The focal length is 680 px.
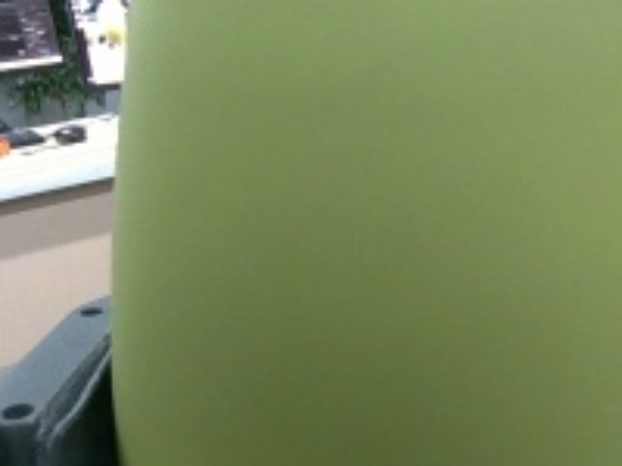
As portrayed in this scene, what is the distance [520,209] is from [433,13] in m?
0.017

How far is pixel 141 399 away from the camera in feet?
0.219

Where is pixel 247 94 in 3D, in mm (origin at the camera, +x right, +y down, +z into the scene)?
(-5, -11, 57)

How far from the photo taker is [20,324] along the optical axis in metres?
1.455

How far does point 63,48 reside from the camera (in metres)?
1.769

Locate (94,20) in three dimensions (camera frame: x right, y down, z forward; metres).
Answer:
(-0.545, -0.537, 1.769)

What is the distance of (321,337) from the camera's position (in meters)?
0.057

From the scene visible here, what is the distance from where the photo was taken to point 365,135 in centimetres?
5.4

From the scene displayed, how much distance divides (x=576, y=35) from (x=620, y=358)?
27 millimetres

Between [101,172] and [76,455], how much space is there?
142.6 cm

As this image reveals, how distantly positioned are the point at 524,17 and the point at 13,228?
4.844 feet

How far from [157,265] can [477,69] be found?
1.29 inches

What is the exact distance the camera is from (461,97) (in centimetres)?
5.3

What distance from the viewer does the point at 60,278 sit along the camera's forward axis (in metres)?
1.478

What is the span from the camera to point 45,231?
143.1cm

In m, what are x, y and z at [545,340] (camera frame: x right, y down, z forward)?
(0.020, 0.009, 0.055)

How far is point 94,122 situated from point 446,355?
1.757 metres

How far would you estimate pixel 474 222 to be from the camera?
54 mm
